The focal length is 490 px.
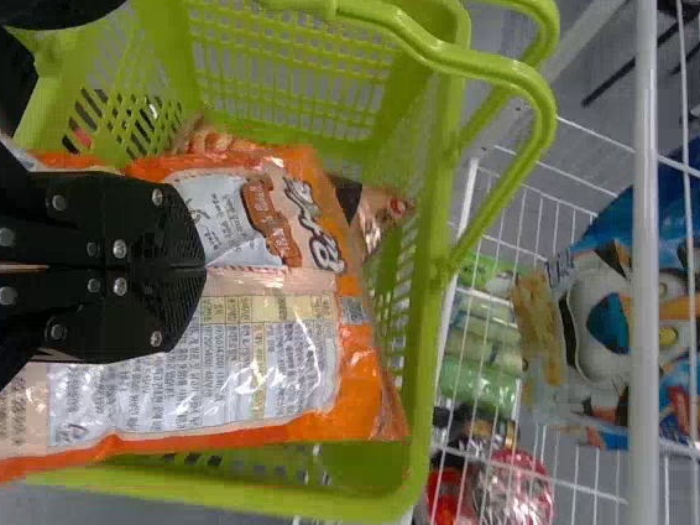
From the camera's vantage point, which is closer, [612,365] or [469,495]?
[612,365]

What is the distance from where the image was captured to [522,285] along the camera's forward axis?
0.533 metres

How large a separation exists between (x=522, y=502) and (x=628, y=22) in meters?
2.041

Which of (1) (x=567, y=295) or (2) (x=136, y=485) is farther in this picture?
(1) (x=567, y=295)

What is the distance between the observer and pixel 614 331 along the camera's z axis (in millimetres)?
413

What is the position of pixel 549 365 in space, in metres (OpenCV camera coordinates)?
(0.194, 0.101, 0.465)

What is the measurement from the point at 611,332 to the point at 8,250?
1.432 feet

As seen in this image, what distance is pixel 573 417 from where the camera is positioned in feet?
1.460

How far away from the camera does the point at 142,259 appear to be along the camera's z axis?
0.143 metres

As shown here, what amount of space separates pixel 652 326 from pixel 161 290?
0.219 meters

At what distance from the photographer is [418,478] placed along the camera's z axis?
25.5cm

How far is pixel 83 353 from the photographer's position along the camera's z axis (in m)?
0.122

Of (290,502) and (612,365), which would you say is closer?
(290,502)

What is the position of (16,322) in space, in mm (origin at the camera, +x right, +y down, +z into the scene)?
(-75, 14, 112)

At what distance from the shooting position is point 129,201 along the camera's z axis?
0.137m

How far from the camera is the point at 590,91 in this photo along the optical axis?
1724mm

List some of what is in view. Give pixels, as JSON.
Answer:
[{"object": "orange snack bag", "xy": [277, 372]}]

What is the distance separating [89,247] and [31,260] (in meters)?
0.017
